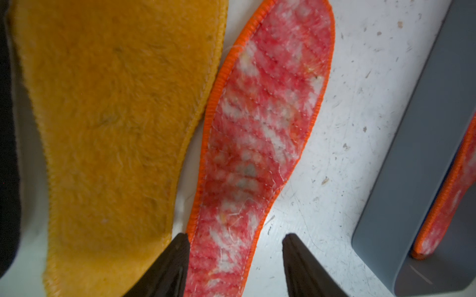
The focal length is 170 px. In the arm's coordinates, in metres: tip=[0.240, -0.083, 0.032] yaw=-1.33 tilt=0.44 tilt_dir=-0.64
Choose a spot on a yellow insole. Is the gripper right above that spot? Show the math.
Yellow insole: at (116, 115)
Going straight down, the gripper lands at: (228, 221)
Offset right in the picture ≈ -0.055 m
Offset up in the picture ≈ 0.067 m
Picture right, in the arm's axes = (cos(yaw), sin(yaw)) = (cos(-1.33), sin(-1.33)) = (0.238, -0.971)
Picture up, in the arm's axes = (-sin(yaw), cos(yaw)) = (0.971, 0.238)
Move = offset right · picture right + offset up · picture up = -0.055 · (0.238, -0.971) + 0.067 · (0.971, 0.238) = (0.052, 0.069) m
New position = tip + move = (0.240, -0.083) + (0.052, 0.069) = (0.292, -0.014) m
Distance to move = √(0.052² + 0.069²) = 0.086 m
Lined up (within 0.02 m)? 0.086 ≥ 0.02, so no
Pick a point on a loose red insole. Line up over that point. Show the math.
Loose red insole: at (263, 129)
Going straight down, the gripper lands at: (228, 221)
Offset right in the picture ≈ 0.024 m
Offset up in the picture ≈ 0.058 m
Picture right, in the arm's axes = (cos(yaw), sin(yaw)) = (cos(-1.33), sin(-1.33)) = (0.238, -0.971)
Picture up, in the arm's axes = (-sin(yaw), cos(yaw)) = (0.971, 0.238)
Move = offset right · picture right + offset up · picture up = 0.024 · (0.238, -0.971) + 0.058 · (0.971, 0.238) = (0.062, -0.009) m
New position = tip + move = (0.240, -0.083) + (0.062, -0.009) = (0.302, -0.092) m
Distance to move = √(0.062² + (-0.009)²) = 0.063 m
Already lined up (within 0.02 m)? 0.063 ≥ 0.02, so no
